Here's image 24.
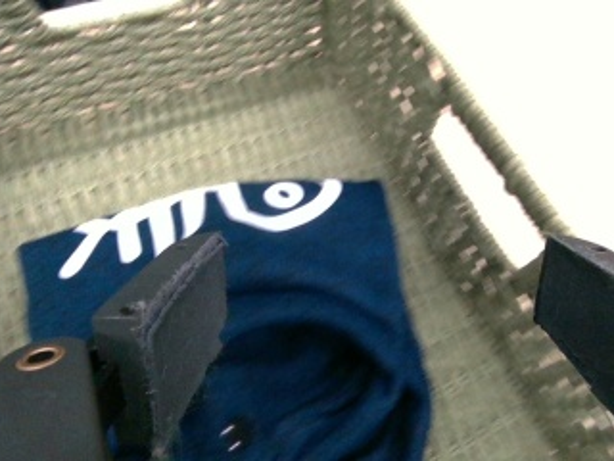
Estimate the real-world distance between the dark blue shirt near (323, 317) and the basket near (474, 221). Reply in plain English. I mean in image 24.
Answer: The dark blue shirt near (323, 317) and the basket near (474, 221) are 9.9 cm apart.
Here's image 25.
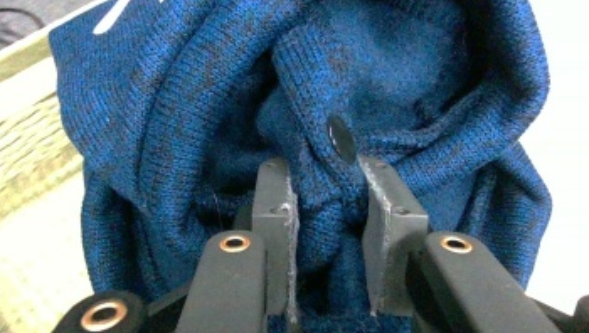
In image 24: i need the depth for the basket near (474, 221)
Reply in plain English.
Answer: Along the camera's viewing axis, the basket near (474, 221) is 22.4 cm out.
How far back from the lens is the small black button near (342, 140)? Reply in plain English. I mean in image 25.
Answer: From where the picture was taken, the small black button near (342, 140) is about 9.0 cm away.
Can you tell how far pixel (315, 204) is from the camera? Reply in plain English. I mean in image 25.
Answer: Pixel (315, 204) sits 8.9 cm from the camera.
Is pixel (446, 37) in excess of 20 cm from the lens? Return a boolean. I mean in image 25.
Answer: False
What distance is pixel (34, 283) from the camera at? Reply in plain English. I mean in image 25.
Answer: The range from the camera to pixel (34, 283) is 30.4 cm.
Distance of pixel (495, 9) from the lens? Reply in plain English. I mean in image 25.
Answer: By my estimate, pixel (495, 9) is 9.0 cm from the camera.
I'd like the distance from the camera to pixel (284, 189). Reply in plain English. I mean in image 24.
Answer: From the lens, pixel (284, 189) is about 27.5 cm away.
